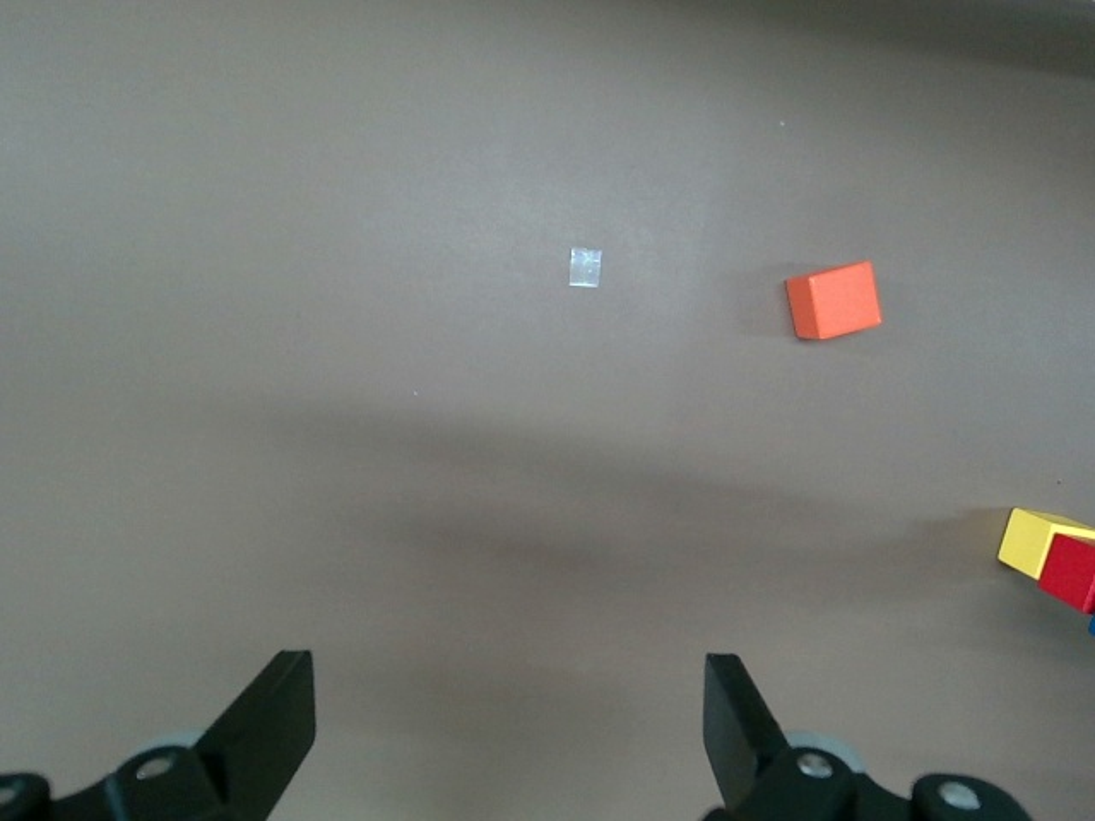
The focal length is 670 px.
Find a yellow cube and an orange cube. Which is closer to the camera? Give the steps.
Yellow cube: pixel (1023, 548), depth ≈ 55.8 cm
Orange cube: pixel (834, 303), depth ≈ 49.8 cm
Compare the depths: 49.8 < 55.8
Closer: orange cube
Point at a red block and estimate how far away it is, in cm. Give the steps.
Location: (1066, 577)
Endpoints: (1066, 536), (1066, 601)
Size in pixels = 601 − 536 = 65 px
Actual size ≈ 5.0 cm
Distance = focal length × actual size ÷ size in pixels = 670 × 5.0 ÷ 65 = 51.5 cm
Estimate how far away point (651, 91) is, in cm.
51.6
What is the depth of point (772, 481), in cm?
57.0
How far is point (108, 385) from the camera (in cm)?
54.3
